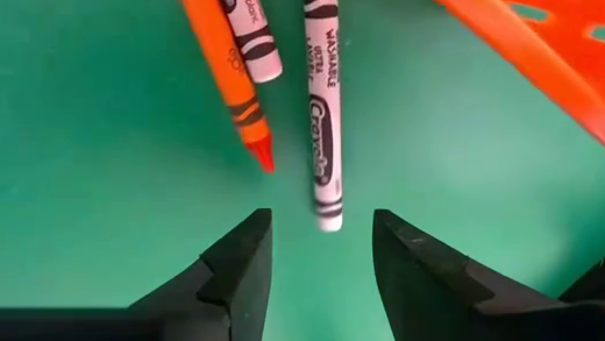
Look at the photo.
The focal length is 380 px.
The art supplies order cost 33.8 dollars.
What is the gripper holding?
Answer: The gripper isn't holding anything; its jaws are open and empty.
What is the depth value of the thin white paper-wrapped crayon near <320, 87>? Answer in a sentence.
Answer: The z-distance from the camera to the thin white paper-wrapped crayon near <320, 87> is 10.2 cm.
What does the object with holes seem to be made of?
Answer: It seems to be made of plastic.
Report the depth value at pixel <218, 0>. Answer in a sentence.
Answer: The scene depth at pixel <218, 0> is 8.9 cm.
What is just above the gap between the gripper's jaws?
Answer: a pale pink or white crayon
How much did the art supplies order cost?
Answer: 33.8 dollars
